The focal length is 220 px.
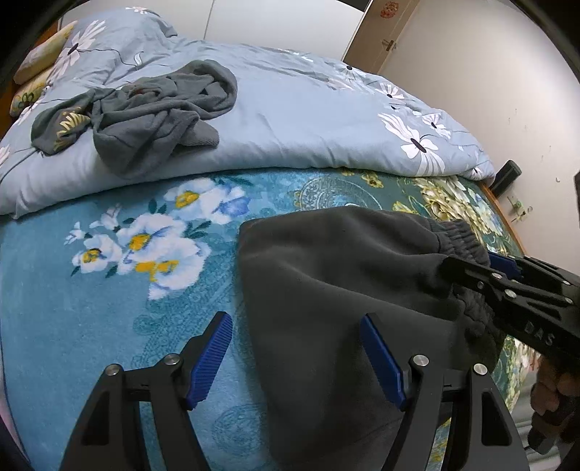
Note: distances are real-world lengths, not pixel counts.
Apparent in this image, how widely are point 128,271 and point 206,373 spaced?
0.16 meters

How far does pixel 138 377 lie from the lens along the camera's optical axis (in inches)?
2.40

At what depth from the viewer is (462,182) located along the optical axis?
559 mm

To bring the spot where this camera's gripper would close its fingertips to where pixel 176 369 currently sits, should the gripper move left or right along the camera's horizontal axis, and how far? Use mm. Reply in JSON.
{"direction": "left", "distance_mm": 43}

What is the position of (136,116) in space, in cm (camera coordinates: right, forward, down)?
(-16.9, 15.9, -14.7)

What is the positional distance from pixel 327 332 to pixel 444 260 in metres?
0.10

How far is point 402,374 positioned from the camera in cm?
6.6

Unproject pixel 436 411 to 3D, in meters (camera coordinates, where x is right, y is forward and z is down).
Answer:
(0.045, 0.045, 0.049)

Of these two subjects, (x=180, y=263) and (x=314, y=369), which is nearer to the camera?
(x=314, y=369)

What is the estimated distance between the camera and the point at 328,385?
11.6cm

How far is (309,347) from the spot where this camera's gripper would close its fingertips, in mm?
27

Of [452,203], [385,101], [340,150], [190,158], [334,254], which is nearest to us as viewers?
[334,254]

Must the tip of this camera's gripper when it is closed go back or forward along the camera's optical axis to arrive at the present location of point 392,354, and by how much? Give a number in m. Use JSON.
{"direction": "back", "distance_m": 0.053}

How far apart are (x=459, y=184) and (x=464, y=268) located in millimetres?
633

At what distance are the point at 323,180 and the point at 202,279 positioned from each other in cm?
22.0

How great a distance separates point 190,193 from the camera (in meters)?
0.24

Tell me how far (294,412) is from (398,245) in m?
0.14

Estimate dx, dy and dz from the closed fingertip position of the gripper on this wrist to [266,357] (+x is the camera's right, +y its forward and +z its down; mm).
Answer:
(-18, 12, 38)

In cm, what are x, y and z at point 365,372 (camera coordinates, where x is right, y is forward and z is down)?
(4.2, 11.0, 6.9)

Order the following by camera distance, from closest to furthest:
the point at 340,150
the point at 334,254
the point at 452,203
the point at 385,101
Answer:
1. the point at 334,254
2. the point at 340,150
3. the point at 452,203
4. the point at 385,101

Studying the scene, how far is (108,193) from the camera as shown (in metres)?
0.20

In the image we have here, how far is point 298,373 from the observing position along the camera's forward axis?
0.413ft

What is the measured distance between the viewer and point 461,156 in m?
0.50

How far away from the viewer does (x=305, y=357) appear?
0.426 ft

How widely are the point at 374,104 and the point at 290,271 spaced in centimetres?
57.0

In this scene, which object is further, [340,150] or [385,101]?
[385,101]
